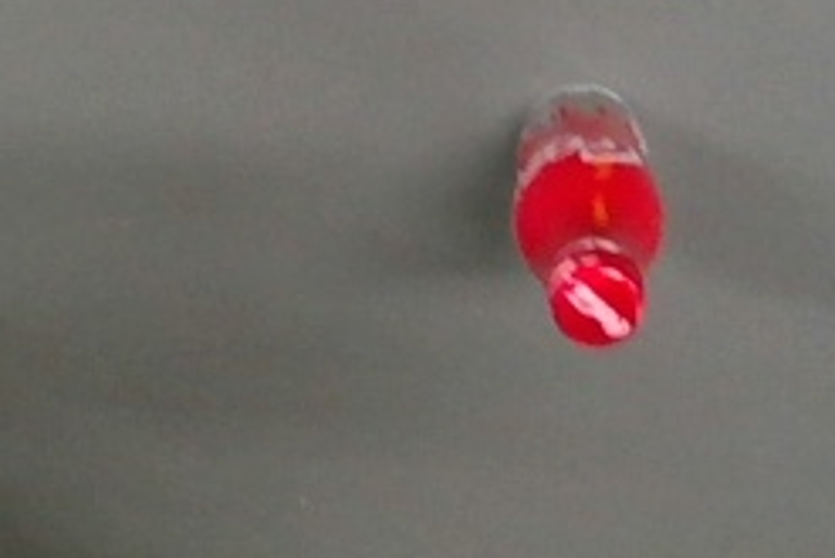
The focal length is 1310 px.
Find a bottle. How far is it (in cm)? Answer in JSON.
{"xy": [586, 191], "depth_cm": 42.6}
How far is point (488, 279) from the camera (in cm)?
57.3
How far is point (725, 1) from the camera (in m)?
0.530
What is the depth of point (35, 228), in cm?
57.7
